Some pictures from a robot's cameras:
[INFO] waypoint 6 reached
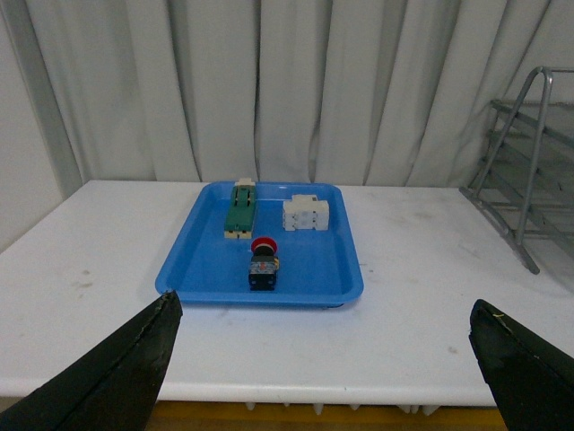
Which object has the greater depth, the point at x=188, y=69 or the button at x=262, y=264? point at x=188, y=69
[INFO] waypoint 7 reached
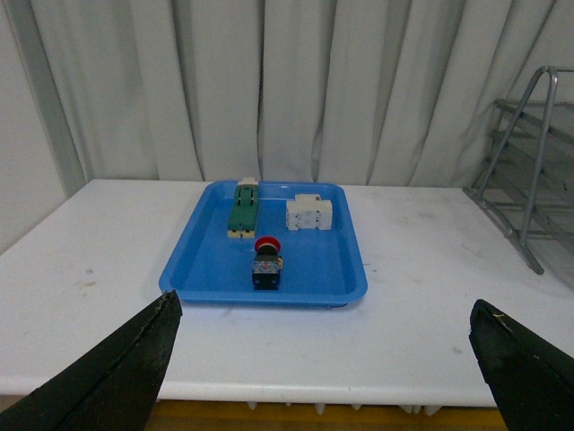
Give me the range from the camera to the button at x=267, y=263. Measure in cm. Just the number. 47.8
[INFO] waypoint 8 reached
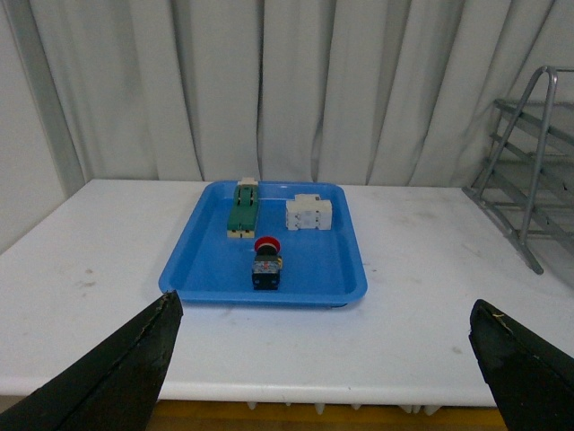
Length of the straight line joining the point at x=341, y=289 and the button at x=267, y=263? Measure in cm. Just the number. 10.8
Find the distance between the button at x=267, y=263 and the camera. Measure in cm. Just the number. 47.7
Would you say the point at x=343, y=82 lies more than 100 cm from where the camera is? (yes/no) no
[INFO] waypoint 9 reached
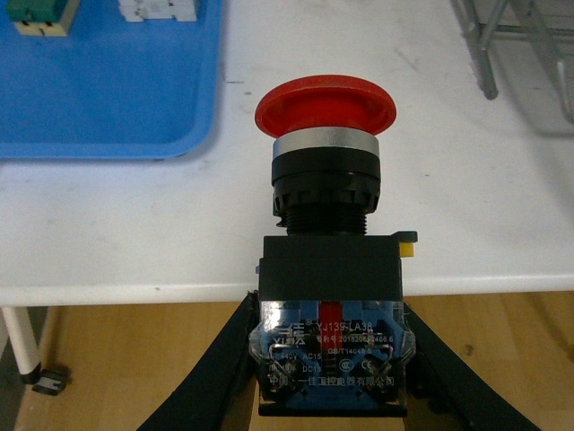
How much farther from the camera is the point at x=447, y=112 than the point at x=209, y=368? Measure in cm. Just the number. 28.5
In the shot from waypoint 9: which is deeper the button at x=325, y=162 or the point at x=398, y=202 point at x=398, y=202
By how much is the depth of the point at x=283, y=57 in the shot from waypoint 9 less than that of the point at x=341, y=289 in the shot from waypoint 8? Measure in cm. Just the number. 10.8
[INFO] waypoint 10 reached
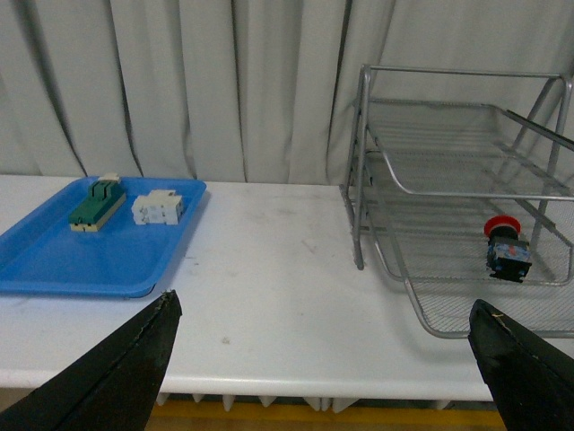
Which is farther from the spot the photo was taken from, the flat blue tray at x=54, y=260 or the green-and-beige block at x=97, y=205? green-and-beige block
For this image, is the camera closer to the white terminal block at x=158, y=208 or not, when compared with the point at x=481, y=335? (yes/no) no
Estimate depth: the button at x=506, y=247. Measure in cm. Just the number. 38.4
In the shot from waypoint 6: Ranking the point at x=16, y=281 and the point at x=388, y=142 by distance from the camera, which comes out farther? point at x=388, y=142
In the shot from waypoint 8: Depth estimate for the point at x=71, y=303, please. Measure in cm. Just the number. 46.7
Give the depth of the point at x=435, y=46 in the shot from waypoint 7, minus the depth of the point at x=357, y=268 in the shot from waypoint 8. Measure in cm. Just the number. 12.9
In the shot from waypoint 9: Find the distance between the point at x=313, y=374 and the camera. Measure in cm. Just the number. 7.6
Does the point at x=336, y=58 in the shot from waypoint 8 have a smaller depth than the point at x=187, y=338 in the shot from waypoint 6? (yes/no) no
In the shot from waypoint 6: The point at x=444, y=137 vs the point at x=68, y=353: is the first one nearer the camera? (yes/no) no
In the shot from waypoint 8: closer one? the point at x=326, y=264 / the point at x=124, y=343 point at x=124, y=343
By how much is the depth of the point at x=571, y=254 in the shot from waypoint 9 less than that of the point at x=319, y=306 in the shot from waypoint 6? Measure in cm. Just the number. 17.2
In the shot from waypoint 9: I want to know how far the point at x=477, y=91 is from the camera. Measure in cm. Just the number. 37.2
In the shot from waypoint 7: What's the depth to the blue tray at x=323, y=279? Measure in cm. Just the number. 50.6
